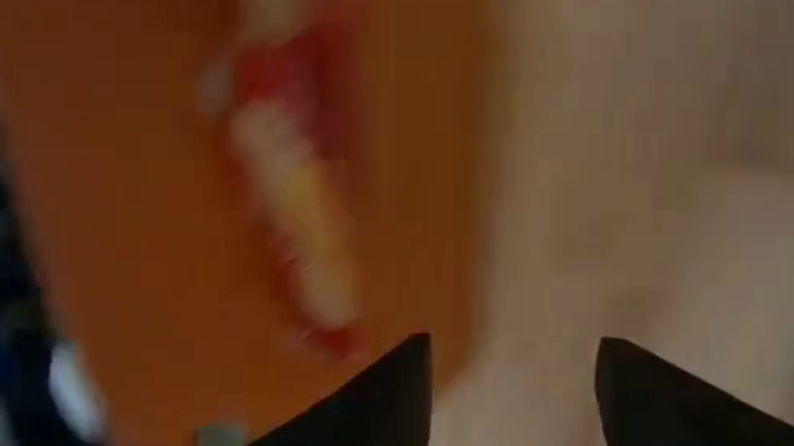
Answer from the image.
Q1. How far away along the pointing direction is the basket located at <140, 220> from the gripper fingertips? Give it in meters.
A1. 0.15 meters

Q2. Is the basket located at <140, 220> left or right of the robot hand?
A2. left

